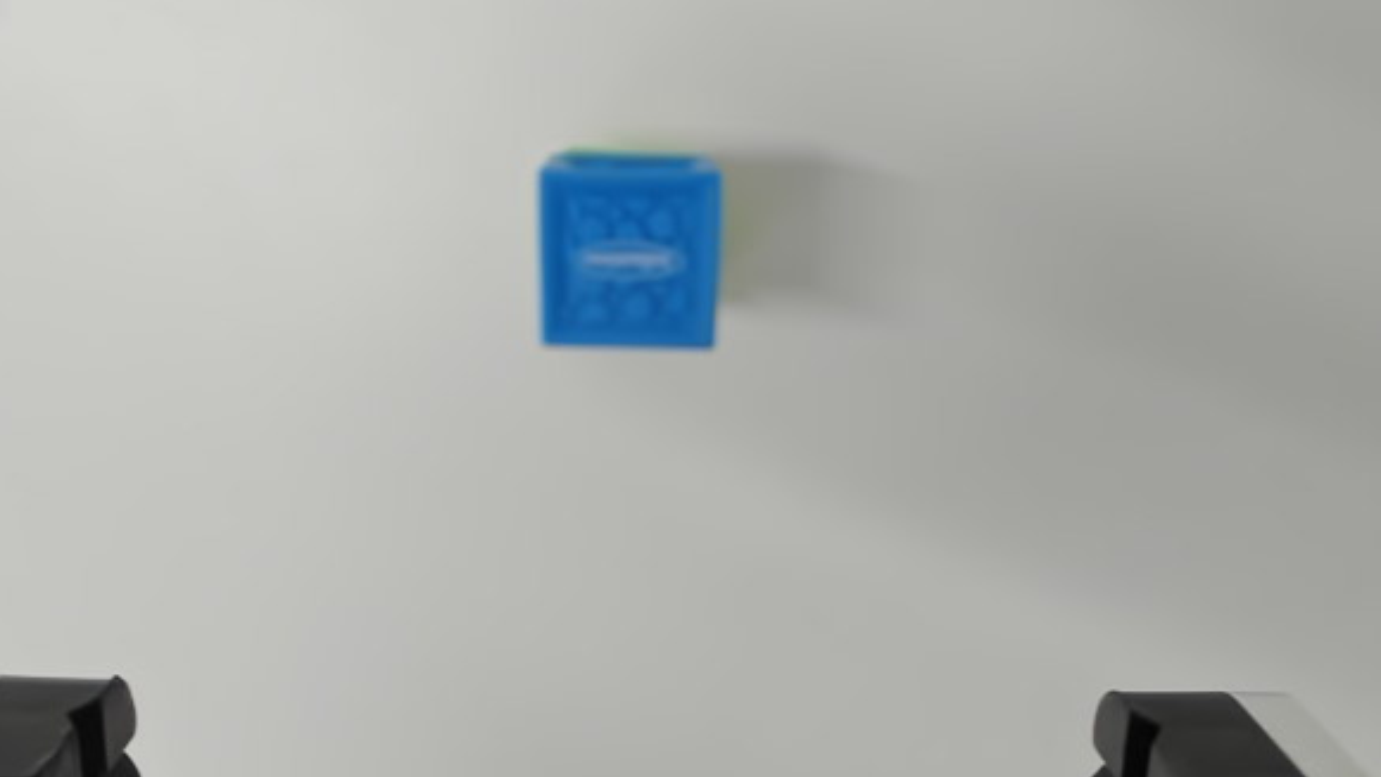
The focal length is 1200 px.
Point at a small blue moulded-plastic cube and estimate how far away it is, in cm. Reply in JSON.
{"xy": [628, 219], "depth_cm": 35.6}
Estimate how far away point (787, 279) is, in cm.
46.3
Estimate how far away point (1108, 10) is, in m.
0.43
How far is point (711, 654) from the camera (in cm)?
50.7
